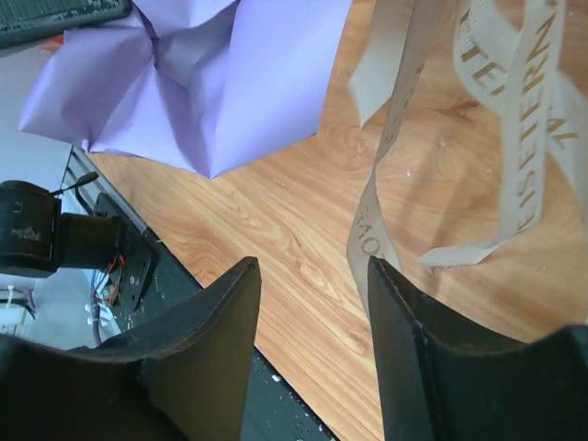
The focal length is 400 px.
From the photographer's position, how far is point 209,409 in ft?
0.266

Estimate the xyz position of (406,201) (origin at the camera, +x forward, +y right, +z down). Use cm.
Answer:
(22.3, 6.5, -1.1)

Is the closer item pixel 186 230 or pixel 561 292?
pixel 561 292

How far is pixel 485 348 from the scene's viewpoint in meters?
0.063

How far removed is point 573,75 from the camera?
16.9cm

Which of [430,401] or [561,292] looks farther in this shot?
[561,292]

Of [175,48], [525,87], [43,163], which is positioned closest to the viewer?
[175,48]

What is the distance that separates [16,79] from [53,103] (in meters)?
0.619

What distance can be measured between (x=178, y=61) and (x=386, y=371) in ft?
0.411

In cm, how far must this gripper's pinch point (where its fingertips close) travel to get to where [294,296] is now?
13.2

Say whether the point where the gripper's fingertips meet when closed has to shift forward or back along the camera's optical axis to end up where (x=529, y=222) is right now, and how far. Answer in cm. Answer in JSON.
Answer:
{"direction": "forward", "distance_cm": 2.5}

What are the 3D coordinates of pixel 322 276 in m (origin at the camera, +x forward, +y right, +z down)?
(0.260, 0.019, 0.037)

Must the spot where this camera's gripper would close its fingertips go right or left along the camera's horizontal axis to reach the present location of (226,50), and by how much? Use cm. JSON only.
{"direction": "left", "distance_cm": 2.5}

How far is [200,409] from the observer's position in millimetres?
75

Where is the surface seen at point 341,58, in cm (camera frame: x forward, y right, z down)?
(27.5, 3.4, -11.4)

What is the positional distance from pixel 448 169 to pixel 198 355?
0.175 m

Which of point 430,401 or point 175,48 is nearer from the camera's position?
point 430,401

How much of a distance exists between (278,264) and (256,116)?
187 mm

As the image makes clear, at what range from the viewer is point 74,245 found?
0.438m

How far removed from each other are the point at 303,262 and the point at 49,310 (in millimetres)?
571

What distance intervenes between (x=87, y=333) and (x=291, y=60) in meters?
0.532

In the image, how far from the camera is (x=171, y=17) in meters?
0.133

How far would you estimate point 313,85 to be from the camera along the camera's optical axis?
0.345 ft

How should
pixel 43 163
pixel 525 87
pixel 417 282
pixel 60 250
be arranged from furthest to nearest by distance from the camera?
1. pixel 43 163
2. pixel 60 250
3. pixel 417 282
4. pixel 525 87

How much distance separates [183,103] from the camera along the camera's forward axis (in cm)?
14.4

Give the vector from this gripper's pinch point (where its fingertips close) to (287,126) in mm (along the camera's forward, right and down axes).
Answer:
(-34, -4, -45)

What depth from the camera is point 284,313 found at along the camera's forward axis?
0.922 ft
